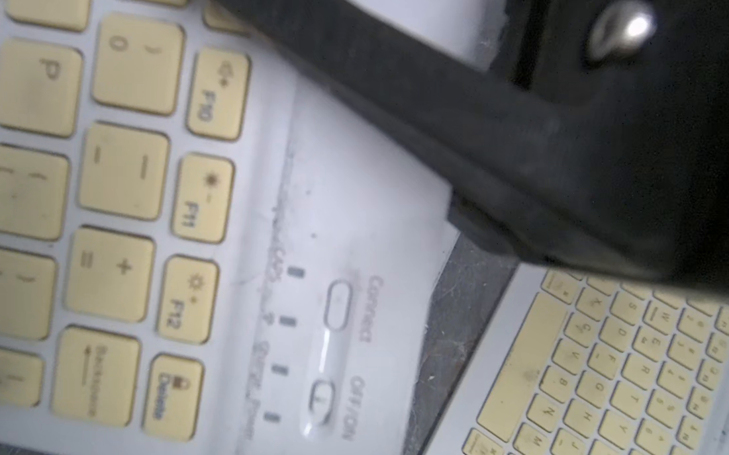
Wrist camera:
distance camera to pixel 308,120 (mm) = 73
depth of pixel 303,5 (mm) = 62
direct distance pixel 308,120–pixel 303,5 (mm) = 16
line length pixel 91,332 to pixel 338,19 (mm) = 62
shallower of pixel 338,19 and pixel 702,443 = pixel 338,19
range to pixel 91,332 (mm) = 69
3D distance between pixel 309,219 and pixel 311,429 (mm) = 33
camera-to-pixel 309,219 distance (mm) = 73
